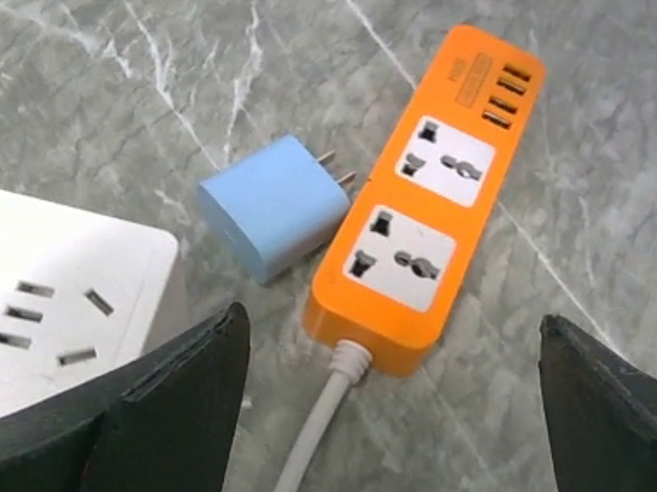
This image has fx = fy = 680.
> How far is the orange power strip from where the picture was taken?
About 24.2 cm.
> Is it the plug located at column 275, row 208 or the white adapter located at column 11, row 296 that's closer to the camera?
The white adapter.
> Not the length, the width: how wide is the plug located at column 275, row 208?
About 4.7 cm.
